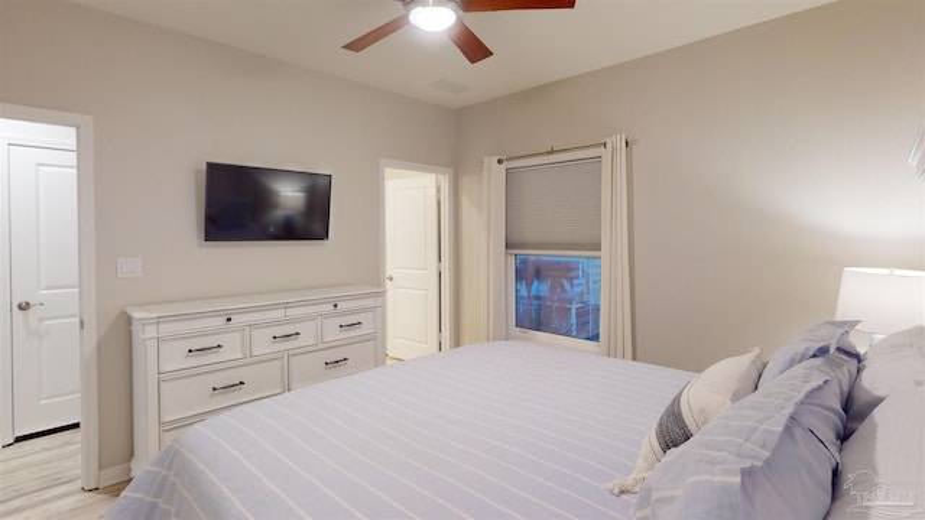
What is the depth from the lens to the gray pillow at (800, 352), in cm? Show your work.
Edge pixels: (759, 379), (861, 354)
Physical size across the line of sight: about 31.6 cm
Size in the image = sqrt((861 - 759)^2 + (379 - 354)^2) = 105 px
Focal length: about 450 px
Depth = focal length * physical size / size in the image = 450 * 31.6 / 105 = 135.4 cm
